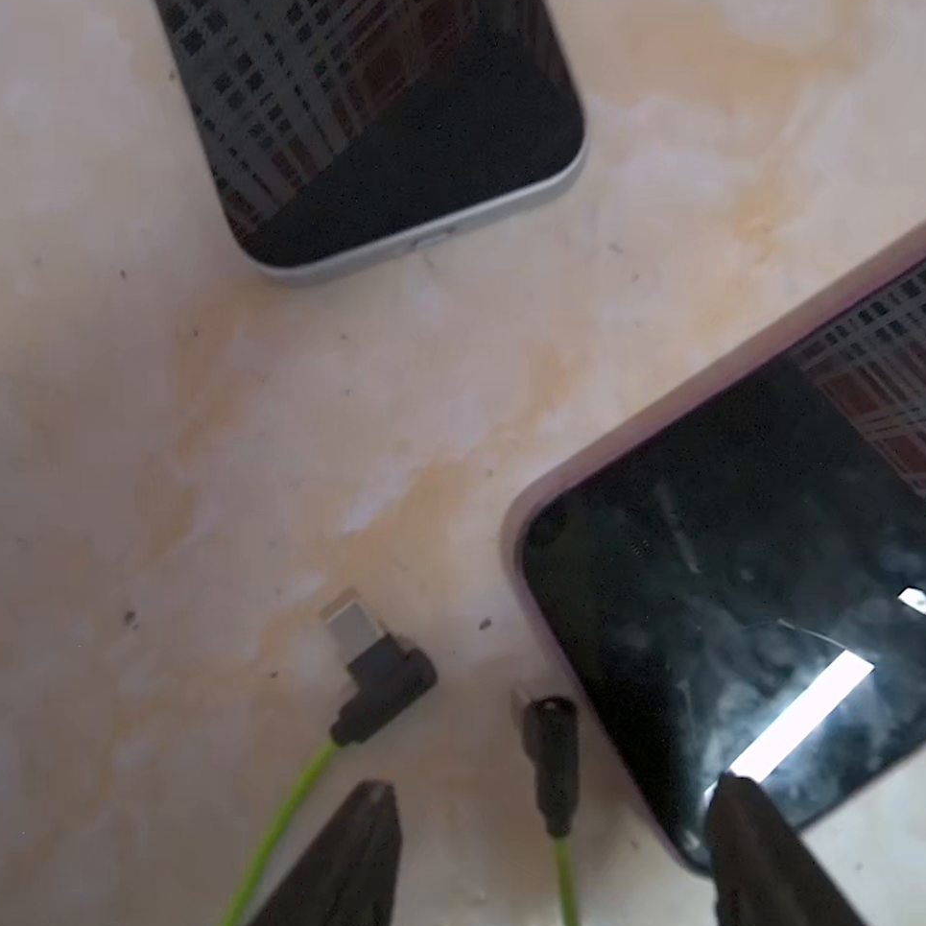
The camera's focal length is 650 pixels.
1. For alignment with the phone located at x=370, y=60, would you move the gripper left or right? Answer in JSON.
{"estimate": "left"}
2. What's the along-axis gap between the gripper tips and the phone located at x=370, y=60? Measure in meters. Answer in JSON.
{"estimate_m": 0.079}
